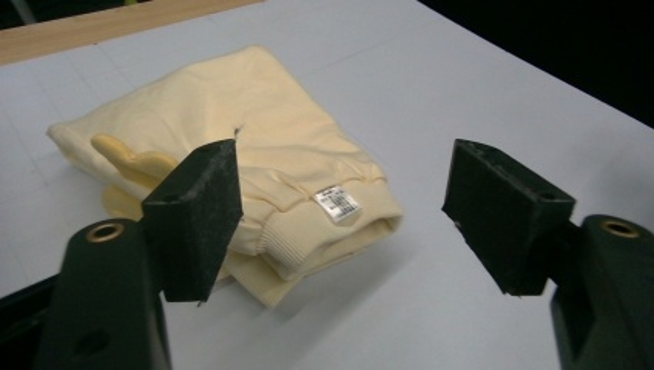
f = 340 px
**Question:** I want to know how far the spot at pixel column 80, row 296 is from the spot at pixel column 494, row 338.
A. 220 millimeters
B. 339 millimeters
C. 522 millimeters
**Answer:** A.

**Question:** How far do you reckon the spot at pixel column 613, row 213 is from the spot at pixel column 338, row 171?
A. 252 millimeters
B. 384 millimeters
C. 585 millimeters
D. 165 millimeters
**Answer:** A.

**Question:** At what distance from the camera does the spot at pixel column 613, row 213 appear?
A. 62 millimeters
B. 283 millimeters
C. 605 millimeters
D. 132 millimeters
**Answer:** B.

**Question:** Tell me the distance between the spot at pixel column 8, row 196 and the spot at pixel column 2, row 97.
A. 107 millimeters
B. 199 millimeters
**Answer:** A.

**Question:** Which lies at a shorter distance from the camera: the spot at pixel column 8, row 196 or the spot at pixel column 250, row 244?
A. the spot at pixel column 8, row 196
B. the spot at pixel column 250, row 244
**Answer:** B.

